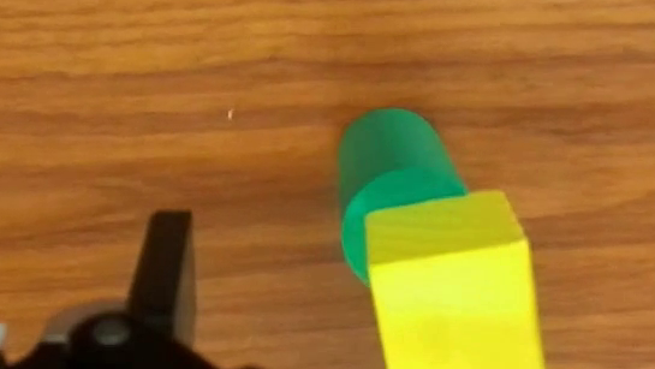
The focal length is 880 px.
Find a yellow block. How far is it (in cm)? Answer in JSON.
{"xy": [451, 268], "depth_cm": 16.6}
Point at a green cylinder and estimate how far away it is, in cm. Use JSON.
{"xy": [398, 172], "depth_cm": 19.7}
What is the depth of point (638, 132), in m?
0.251
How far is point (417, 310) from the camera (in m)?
0.169
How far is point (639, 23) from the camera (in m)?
0.244
